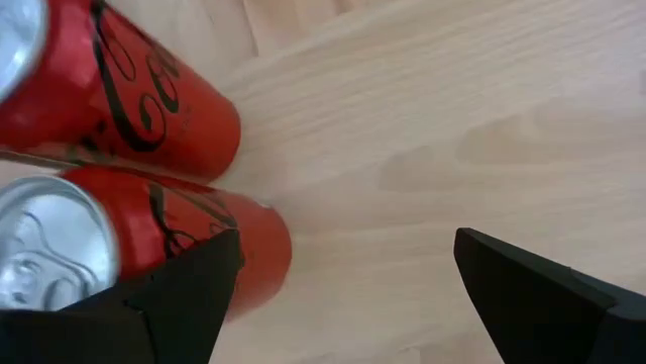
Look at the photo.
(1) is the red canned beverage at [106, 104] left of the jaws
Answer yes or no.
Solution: yes
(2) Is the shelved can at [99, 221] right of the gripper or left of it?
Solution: Left, as far as I can tell.
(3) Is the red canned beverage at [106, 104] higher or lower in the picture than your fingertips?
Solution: In the picture, the red canned beverage at [106, 104] appears higher than the fingertips.
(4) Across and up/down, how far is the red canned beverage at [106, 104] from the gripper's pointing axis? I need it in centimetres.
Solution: It's 8.4 cm left and 4.2 cm up in the gripper's frame.
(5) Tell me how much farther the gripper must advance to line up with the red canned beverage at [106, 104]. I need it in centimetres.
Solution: Estimated 1.9 cm.
